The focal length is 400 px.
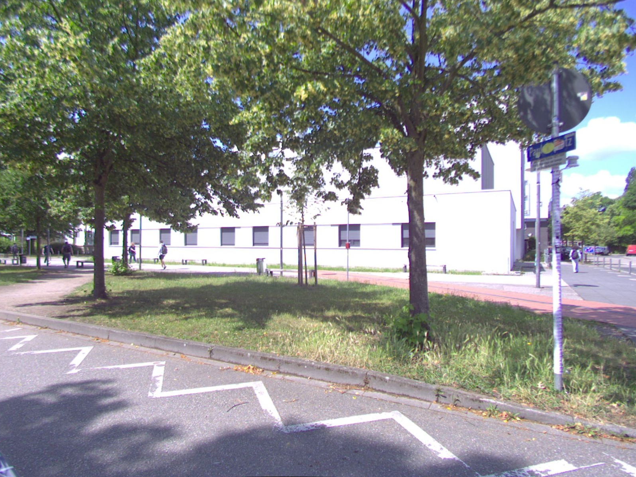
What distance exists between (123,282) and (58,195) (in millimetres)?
9733

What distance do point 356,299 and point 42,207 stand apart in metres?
19.1

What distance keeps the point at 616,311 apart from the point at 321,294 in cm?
653

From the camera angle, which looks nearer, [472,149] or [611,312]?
[472,149]

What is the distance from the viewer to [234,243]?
30.8 metres

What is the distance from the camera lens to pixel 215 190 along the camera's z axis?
969 centimetres

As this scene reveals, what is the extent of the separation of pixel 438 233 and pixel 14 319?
21.2 meters

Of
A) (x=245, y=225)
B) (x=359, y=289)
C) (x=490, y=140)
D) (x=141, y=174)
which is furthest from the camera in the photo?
(x=245, y=225)

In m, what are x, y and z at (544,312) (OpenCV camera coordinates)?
(4.62, 1.48, 8.51)

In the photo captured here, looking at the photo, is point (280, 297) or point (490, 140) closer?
point (490, 140)

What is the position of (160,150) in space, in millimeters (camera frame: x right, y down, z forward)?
(-3967, -2147, 9688)

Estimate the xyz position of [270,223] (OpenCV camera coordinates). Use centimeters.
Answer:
(-359, -105, 2920)

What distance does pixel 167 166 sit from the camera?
10256mm

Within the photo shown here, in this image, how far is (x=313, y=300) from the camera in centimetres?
966

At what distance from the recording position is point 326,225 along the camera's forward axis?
2719 cm

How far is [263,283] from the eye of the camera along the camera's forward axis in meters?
13.7

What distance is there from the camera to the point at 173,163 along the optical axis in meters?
9.04

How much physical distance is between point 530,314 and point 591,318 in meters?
1.03

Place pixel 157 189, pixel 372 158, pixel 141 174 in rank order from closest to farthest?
pixel 372 158 < pixel 141 174 < pixel 157 189

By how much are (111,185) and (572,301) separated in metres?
12.4

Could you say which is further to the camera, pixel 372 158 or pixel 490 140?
pixel 372 158

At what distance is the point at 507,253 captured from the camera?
2222 cm

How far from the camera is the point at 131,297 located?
981cm
